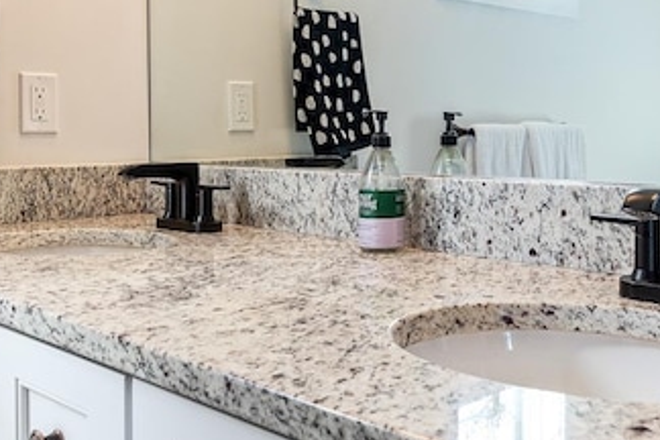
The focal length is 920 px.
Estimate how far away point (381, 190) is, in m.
1.348
